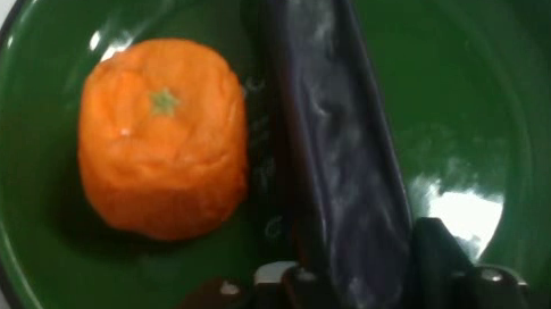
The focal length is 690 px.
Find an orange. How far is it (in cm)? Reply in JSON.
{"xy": [164, 139], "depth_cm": 19.8}
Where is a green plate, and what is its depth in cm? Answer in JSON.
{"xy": [508, 63], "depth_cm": 25.9}
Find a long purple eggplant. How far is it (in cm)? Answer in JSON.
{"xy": [332, 132], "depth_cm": 18.1}
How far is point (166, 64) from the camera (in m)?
0.209
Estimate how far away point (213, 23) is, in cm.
26.8
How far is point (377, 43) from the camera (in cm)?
26.6
